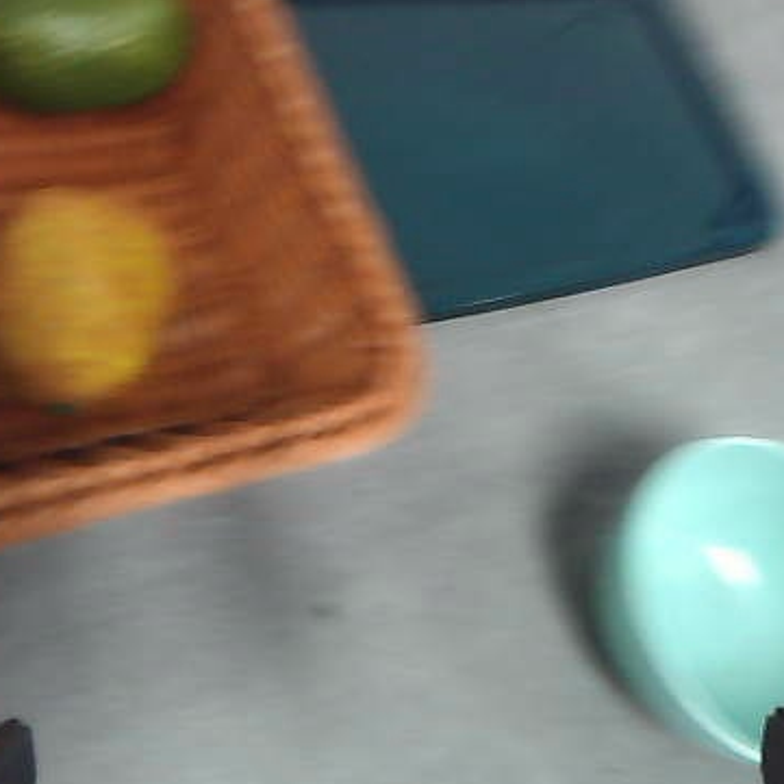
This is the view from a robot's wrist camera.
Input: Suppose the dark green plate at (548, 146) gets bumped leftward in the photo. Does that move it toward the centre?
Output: yes
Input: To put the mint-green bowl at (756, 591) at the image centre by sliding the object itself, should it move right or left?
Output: left
